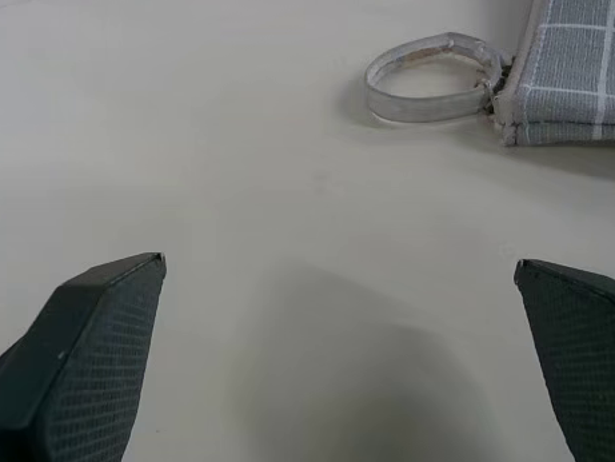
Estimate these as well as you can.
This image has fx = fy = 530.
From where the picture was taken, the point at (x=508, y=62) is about 17.7 centimetres away.
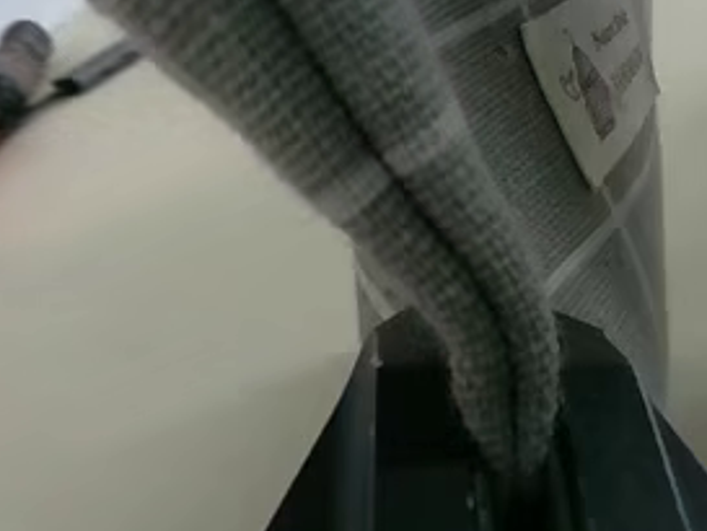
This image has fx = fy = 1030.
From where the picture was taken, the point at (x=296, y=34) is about 6.1 centimetres away.
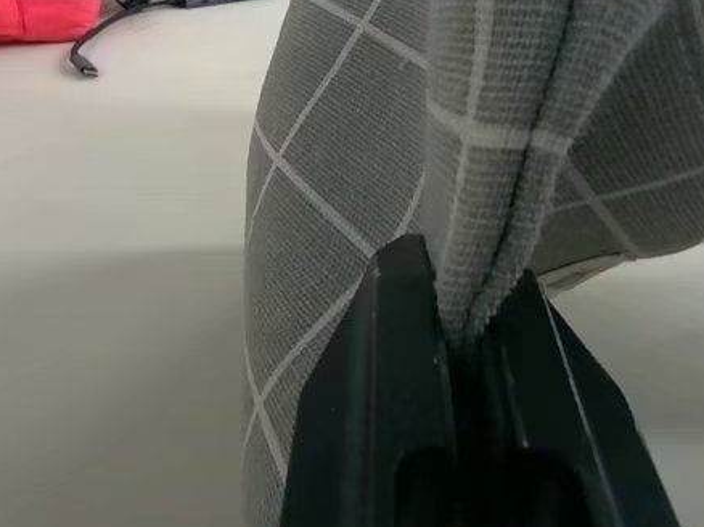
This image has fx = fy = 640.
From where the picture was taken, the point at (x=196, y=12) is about 54.4 centimetres away.
